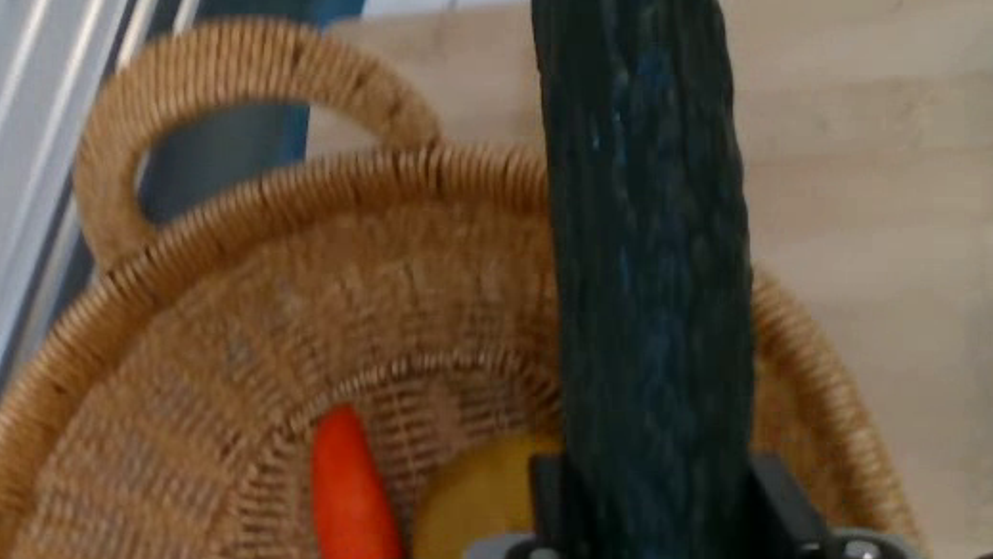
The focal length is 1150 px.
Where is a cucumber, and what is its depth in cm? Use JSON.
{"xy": [645, 242], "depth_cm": 15.1}
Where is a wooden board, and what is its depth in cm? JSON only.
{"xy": [905, 148], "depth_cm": 35.5}
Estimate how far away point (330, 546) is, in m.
0.345
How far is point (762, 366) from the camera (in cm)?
28.5
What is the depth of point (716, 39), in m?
0.155
